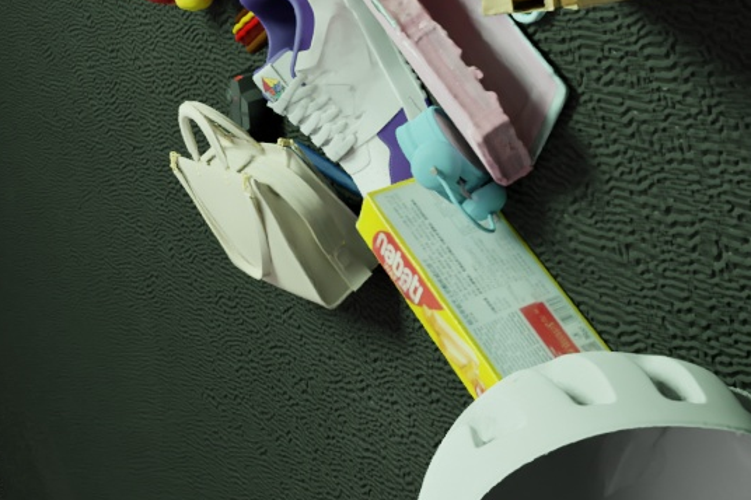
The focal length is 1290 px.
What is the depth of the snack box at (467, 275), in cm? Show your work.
Endpoints: (405, 181), (533, 367)
True size ≈ 16.3 cm
Size in the image = sqrt((533 - 405)^2 + (367 - 181)^2) = 226 px
Distance = focal length * true size / size in the image = 1290 * 16.3 / 226 = 93.0 cm
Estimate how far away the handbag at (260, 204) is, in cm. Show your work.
Endpoints: (178, 108), (358, 289)
True size ≈ 22.8 cm
Size in the image = sqrt((358 - 178)^2 + (289 - 108)^2) = 255 px
Distance = focal length * true size / size in the image = 1290 * 22.8 / 255 = 115.3 cm
